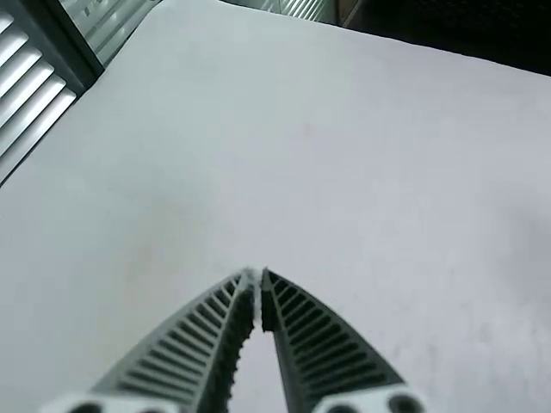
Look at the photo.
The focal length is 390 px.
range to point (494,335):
30.3 cm.
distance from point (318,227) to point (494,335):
16.0 cm.
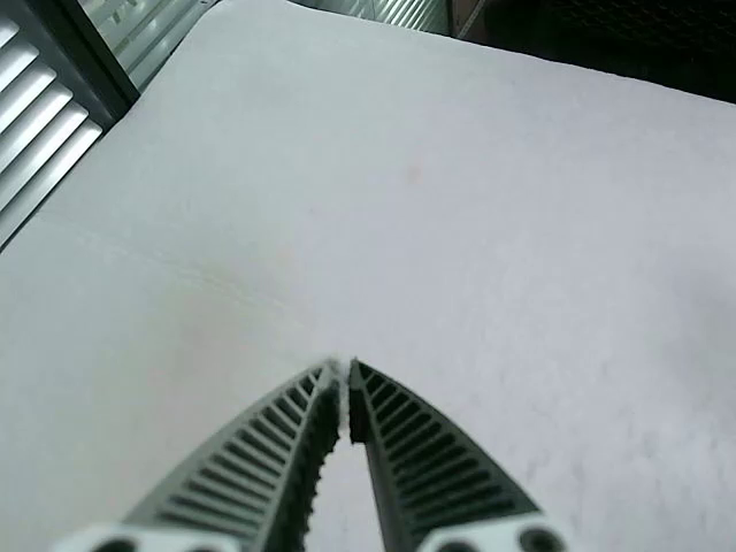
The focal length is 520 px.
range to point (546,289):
34.8 cm.
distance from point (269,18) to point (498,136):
24.1 cm.
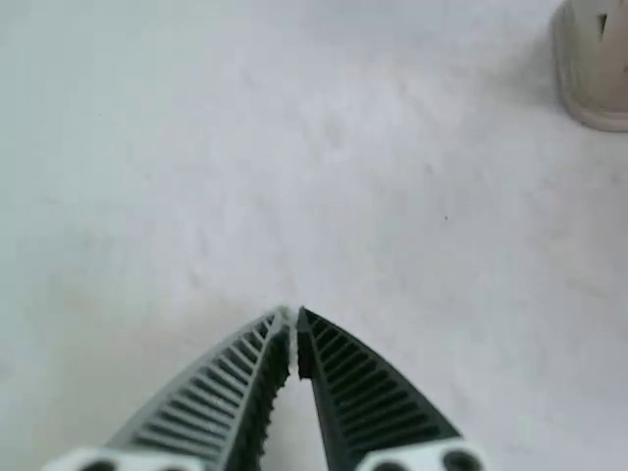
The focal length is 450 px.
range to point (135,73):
19.9 cm.
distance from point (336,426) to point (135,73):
17.4 cm.
